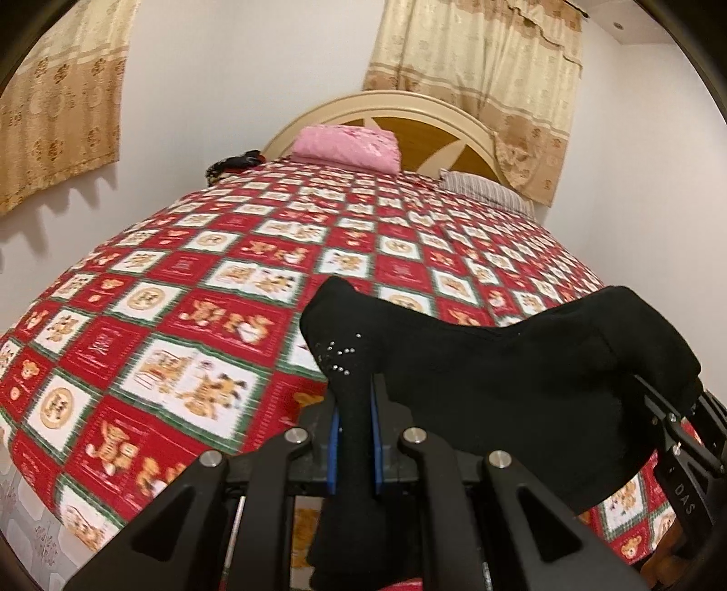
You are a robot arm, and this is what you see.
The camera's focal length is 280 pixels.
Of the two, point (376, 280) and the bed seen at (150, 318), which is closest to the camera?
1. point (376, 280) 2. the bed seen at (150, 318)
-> 2
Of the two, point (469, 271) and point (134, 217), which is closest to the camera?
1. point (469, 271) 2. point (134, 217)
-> 1
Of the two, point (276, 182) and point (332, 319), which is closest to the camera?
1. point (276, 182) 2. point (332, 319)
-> 2
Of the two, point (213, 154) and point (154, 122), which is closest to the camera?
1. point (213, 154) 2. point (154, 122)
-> 2
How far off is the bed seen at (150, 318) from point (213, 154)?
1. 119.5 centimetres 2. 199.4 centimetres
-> 2
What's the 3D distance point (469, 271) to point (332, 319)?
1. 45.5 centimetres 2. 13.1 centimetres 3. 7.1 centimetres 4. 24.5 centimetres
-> 1
